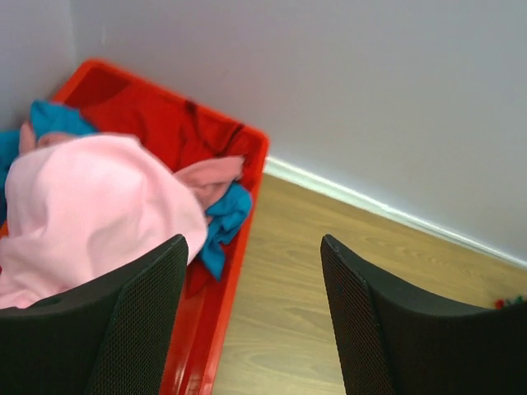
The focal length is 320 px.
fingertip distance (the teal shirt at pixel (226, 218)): 268 mm
